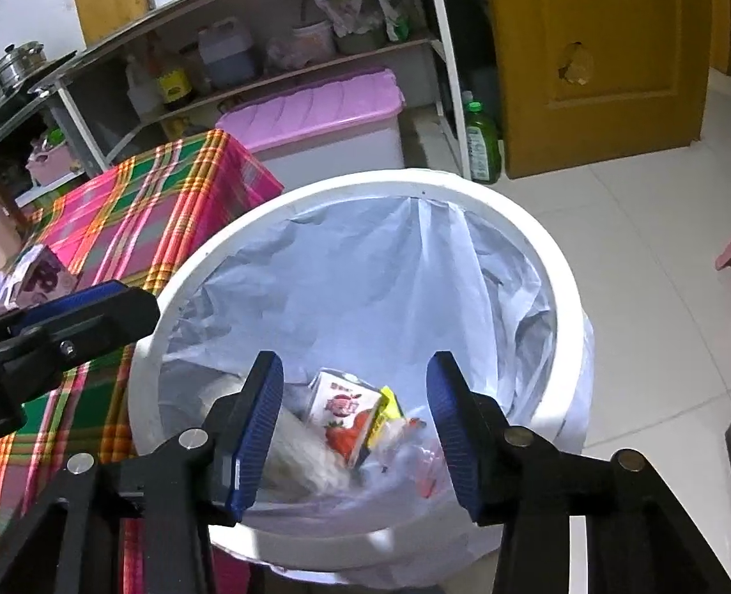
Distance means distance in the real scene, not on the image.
The distance separating the spot at x=198, y=109 and the spot at x=59, y=79 is roughly 20.8 in.
Measured from the camera, the farther of the spot at x=683, y=164 and the spot at x=553, y=9 is the spot at x=683, y=164.
The distance separating the spot at x=308, y=243 and the spot at x=553, y=9 is roughly 35.7 in.
The spot at x=638, y=297 has a depth from the camera of 28.0 in.
